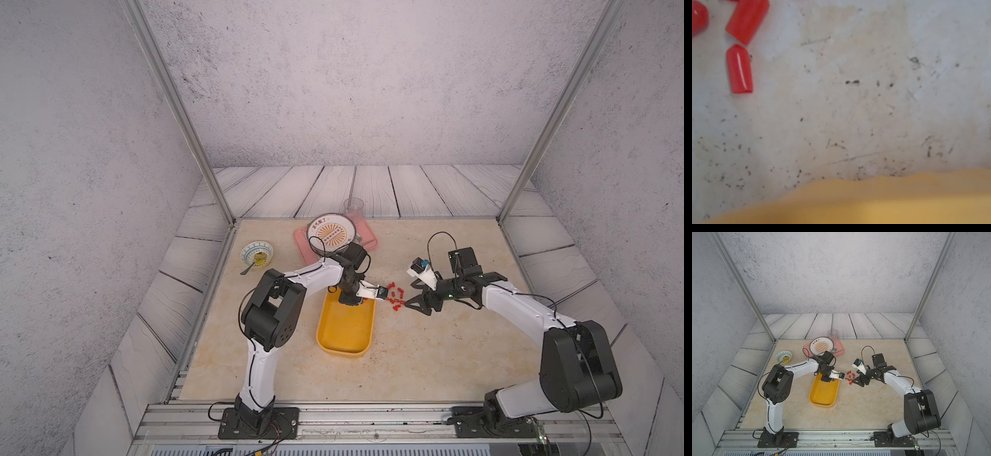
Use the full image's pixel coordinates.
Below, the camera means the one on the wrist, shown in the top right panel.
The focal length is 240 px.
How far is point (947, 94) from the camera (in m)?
0.088
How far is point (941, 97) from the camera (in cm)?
8.9
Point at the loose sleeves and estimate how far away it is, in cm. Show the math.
Location: (747, 15)
Opposite edges: (736, 7), (762, 20)
Apparent size = √((762 − 736)² + (20 − 7)²) = 29 px
Actual size ≈ 1.0 cm
Distance = focal length × actual size ÷ apparent size = 240 × 1.0 ÷ 29 = 8.3 cm
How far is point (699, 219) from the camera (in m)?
0.113
